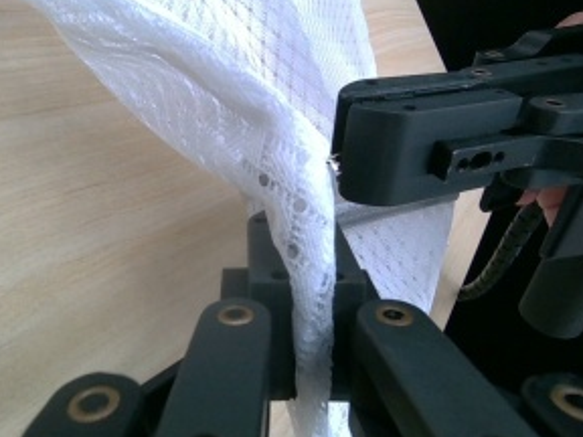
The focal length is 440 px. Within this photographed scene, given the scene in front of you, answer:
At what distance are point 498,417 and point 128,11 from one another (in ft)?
0.319

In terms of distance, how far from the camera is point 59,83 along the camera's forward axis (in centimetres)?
12.8

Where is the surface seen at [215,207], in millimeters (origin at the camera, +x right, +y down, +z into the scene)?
(-30, -4, 168)

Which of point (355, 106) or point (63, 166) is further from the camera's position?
point (63, 166)

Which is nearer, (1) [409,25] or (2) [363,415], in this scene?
(2) [363,415]

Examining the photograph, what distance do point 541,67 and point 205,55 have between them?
0.292 feet

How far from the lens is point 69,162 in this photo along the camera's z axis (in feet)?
0.408

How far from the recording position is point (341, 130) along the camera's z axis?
0.288 feet

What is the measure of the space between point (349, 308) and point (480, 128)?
5.2 centimetres

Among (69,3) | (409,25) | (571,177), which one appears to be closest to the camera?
(69,3)

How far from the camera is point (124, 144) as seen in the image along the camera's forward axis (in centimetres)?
14.1

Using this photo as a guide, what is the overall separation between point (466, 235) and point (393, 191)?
328 millimetres

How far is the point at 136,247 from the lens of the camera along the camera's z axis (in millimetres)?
136

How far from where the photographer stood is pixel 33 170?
115 millimetres

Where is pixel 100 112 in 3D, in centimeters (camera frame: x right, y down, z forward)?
(-6.2, -3.4, 13.7)

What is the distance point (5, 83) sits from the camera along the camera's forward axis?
115mm

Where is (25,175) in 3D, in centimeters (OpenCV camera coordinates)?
(-7.3, -1.2, 11.3)

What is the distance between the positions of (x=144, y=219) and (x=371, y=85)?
3.28 inches

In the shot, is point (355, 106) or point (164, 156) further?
point (164, 156)

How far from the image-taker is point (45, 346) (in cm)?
10.6

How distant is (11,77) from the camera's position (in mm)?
116

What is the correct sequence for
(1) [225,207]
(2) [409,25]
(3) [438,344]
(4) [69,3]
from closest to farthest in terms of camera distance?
(3) [438,344] < (4) [69,3] < (1) [225,207] < (2) [409,25]
